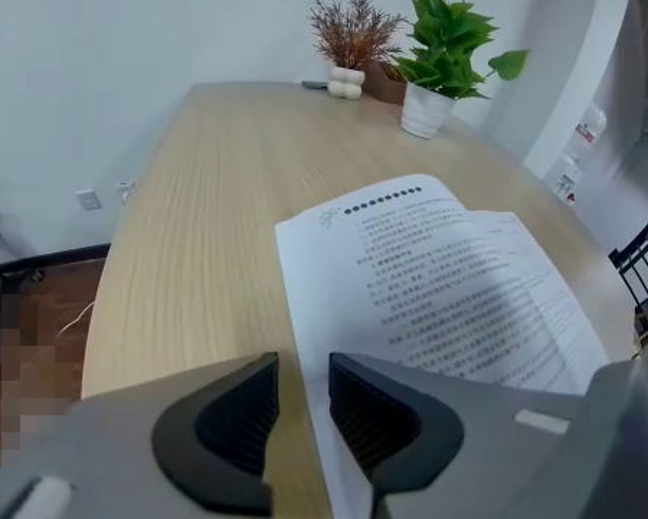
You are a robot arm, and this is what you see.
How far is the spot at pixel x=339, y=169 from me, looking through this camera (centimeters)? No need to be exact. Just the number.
25
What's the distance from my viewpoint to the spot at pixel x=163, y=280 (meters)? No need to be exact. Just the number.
0.12
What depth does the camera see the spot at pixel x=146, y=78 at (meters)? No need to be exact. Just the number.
0.39
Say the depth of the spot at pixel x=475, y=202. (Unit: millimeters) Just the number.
281
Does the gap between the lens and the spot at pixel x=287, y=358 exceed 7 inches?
no
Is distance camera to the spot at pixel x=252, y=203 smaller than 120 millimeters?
no
